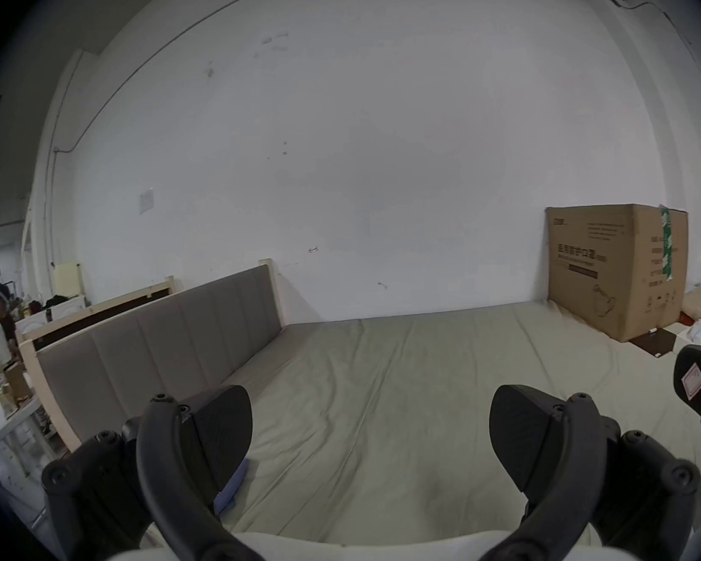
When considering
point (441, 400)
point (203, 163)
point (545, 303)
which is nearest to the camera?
point (441, 400)

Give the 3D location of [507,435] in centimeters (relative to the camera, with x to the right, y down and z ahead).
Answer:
(5.8, 5.9, 6.6)

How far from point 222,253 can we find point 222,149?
0.645 metres

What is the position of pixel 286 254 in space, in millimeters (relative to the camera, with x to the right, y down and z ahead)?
(-343, -138, 1270)

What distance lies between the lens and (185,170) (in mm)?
1296

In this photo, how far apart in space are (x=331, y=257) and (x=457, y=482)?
1.078m

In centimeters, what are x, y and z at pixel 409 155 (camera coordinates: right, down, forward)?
(27.7, -61.3, 105.2)

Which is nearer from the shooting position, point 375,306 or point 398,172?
point 398,172

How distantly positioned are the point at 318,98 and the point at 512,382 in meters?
1.510

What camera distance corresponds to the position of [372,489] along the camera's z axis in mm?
331

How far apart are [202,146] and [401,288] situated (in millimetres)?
1533

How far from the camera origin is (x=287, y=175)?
118.2 cm

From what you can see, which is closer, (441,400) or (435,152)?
(441,400)

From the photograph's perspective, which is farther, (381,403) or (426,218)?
(426,218)

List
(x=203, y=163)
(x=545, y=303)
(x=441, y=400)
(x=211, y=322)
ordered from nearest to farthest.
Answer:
1. (x=441, y=400)
2. (x=211, y=322)
3. (x=545, y=303)
4. (x=203, y=163)

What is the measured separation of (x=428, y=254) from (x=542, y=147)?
89.8cm

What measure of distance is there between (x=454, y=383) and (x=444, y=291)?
63.0 cm

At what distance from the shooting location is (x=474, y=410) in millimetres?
473

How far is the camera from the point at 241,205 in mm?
1265

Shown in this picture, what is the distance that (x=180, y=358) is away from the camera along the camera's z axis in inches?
24.24

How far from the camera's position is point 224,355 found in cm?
81.6

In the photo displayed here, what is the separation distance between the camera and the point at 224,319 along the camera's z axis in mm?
856

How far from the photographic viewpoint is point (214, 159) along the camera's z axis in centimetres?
124.1
